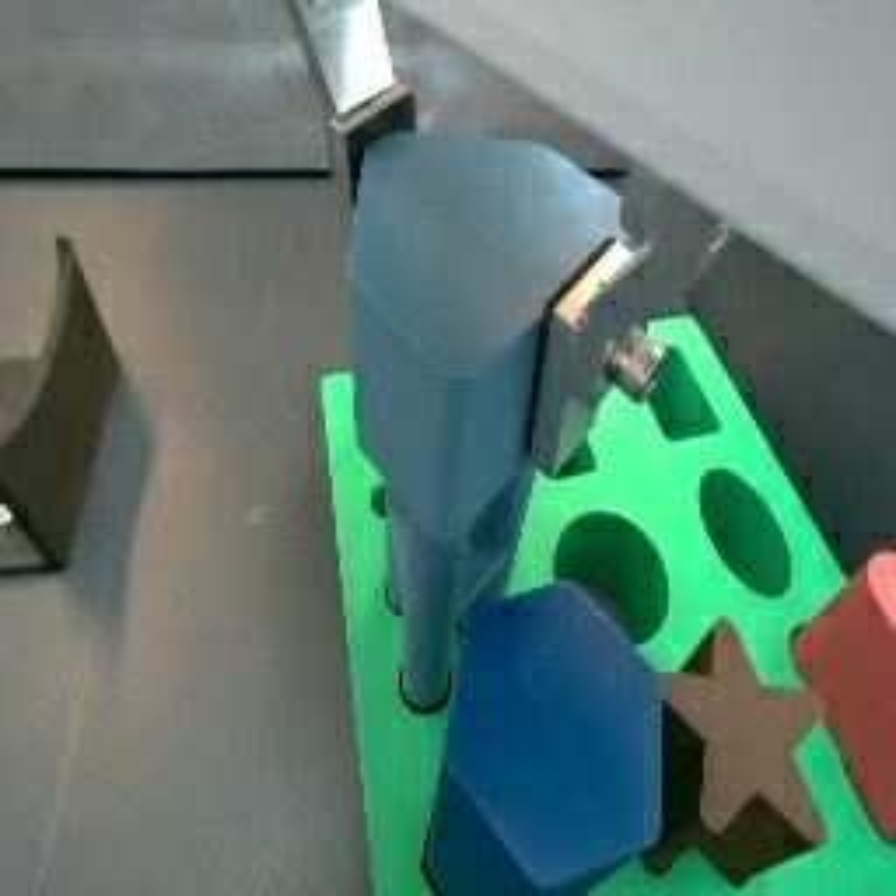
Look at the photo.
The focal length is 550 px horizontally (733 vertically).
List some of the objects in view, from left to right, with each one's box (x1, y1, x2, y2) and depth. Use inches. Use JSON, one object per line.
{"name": "black curved part", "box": [0, 238, 119, 574], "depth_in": 11.1}
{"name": "green board with holes", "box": [322, 318, 896, 896], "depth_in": 10.6}
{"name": "blue hexagonal block", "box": [427, 584, 662, 896], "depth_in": 4.4}
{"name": "brown star block", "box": [644, 620, 826, 886], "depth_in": 6.2}
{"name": "brown star block", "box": [791, 553, 896, 844], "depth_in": 8.1}

